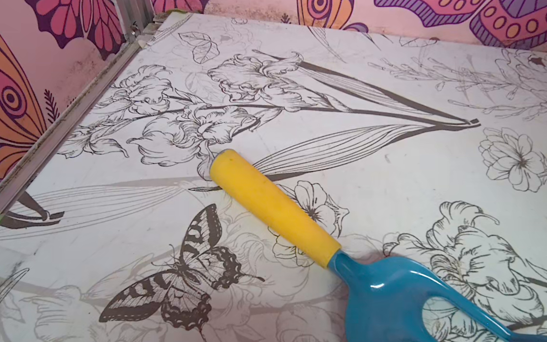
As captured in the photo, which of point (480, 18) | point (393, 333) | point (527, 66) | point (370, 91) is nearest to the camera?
point (393, 333)

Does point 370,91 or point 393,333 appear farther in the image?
point 370,91

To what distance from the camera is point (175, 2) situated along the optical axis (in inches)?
17.65

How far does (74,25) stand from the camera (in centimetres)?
37.2

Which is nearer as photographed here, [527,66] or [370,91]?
[370,91]

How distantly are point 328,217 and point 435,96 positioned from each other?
17.3cm

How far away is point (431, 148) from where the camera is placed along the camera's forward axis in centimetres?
26.2

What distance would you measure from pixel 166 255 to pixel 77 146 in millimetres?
129

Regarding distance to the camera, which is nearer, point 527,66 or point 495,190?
point 495,190

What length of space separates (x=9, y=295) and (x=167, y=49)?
0.847 feet

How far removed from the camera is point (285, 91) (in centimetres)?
31.2

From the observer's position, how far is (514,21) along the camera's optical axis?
1.225 ft

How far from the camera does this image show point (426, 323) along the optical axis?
17.5cm

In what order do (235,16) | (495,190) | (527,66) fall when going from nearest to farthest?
(495,190) < (527,66) < (235,16)

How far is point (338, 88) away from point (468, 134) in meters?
0.120

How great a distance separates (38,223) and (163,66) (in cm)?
18.3

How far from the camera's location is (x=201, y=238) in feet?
0.694

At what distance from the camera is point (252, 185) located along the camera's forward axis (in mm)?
214

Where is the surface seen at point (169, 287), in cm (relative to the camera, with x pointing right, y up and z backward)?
(-6.1, -6.5, -19.0)

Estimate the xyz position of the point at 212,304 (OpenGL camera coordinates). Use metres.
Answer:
(-0.035, -0.073, -0.184)

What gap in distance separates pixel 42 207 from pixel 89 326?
0.096 metres

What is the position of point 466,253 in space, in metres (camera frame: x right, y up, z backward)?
(0.124, -0.050, -0.202)

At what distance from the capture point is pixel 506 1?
0.364 m
